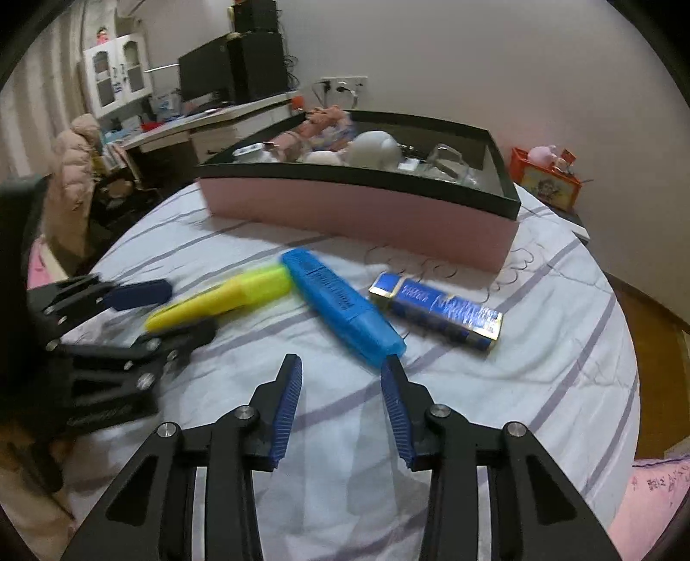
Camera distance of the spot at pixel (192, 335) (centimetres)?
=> around 13.5 cm
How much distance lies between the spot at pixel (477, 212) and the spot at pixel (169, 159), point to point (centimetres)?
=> around 245.0 cm
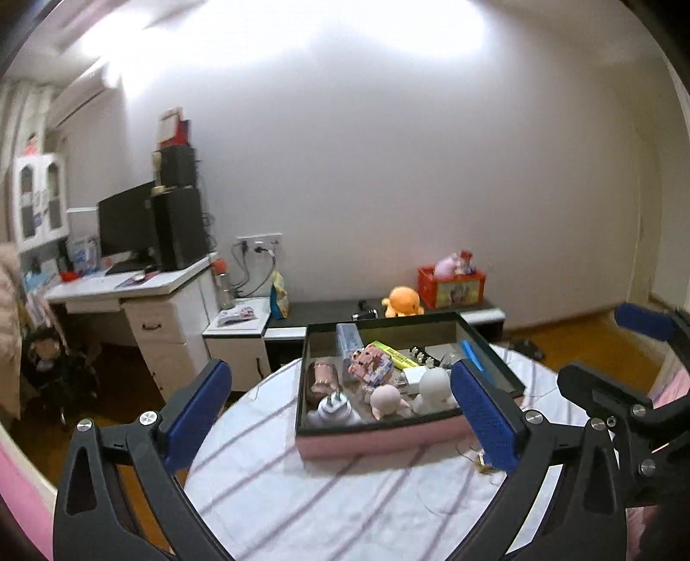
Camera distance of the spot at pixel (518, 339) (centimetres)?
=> around 154.6 cm
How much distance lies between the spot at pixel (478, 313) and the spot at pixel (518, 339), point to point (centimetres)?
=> around 71.7 cm
